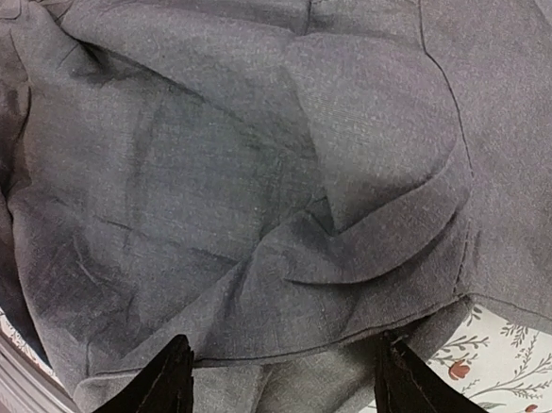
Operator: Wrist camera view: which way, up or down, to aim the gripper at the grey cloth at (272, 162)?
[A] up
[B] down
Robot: A
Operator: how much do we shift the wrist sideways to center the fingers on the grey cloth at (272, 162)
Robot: 0.4cm left.
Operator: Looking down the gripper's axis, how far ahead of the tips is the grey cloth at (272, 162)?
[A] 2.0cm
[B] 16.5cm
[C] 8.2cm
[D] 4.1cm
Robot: C
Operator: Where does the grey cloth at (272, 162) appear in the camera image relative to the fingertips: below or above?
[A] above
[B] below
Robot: A
